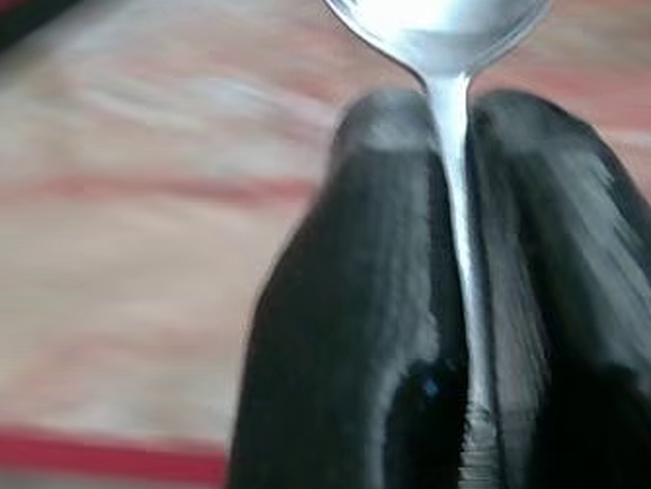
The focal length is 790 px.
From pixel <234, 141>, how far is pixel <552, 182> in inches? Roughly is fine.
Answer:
13
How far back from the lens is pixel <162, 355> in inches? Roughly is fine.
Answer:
10
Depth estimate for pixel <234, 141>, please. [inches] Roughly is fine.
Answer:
16
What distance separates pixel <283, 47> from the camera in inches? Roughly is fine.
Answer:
21
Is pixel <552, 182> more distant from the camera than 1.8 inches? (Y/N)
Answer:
Y
